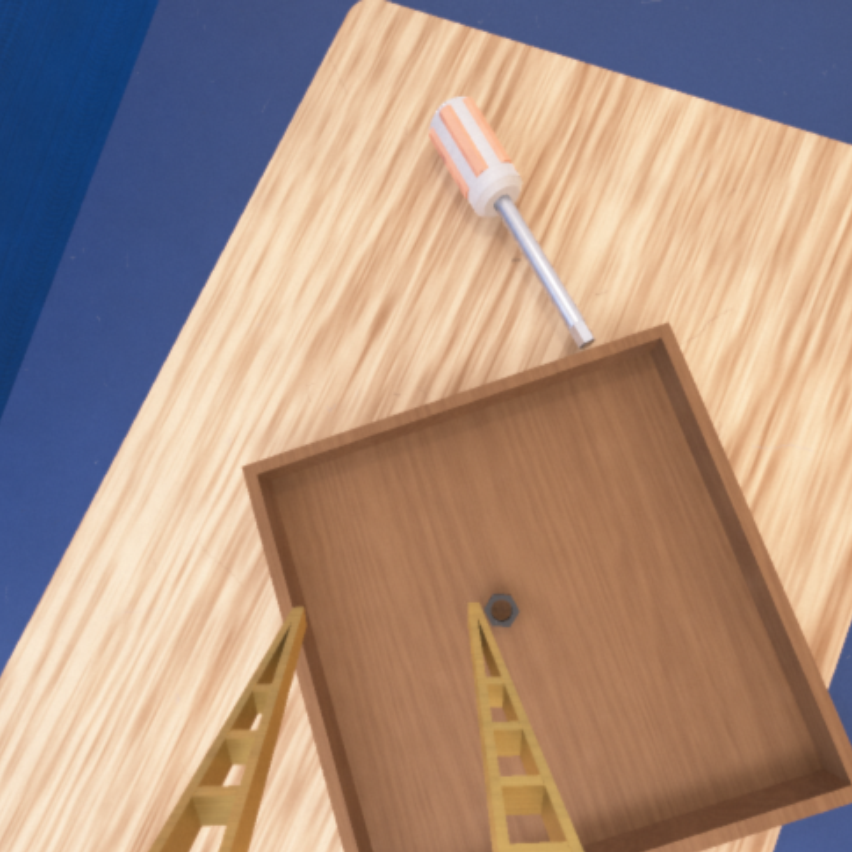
**Question:** Sideways distance, fingertips to the nut at column 501, row 622, in centimeters?
**Answer:** 4.0 to the right

**Question:** 8 centimetres forward along the gripper axis — would that still leave it short of the screwdriver at column 498, row 195? Reply YES or NO.
**Answer:** YES

**Question:** What is the two-direction offset between the gripper axis and the screwdriver at column 498, row 195, in centimeters?
**Answer:** 4.4 to the right, 9.0 up

**Question:** Left of the end effector or right of it, where's the tray at column 594, row 650?
**Answer:** right

**Question:** How far away does the nut at column 501, row 622 sit from the point where this was shot, in centimeters? Digits only.
**Answer:** 23.2

**Question:** How far to the left or right of where the gripper is pointing is pixel column 190, row 43, in centimeters?
**Answer:** 11.4 to the left

**Question:** Distance, please: fingertips to pixel column 643, row 404. Measure in centimeters. Digits only.
**Answer:** 16.7

**Question:** What's the distance to the tray at column 594, row 650 from the camera position, in centimeters? Digits only.
**Answer:** 23.4

